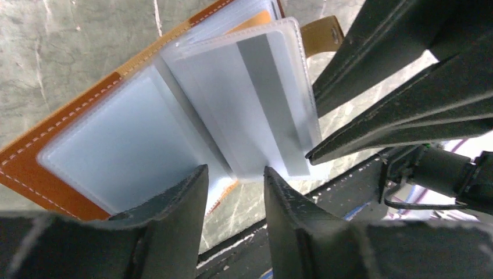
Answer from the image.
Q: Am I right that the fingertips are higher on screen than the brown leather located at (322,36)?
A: No.
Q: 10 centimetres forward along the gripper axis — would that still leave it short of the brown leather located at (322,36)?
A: No.
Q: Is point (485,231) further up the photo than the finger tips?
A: No.
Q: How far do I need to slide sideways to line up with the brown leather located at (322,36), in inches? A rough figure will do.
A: About 2 inches to the right, I think.
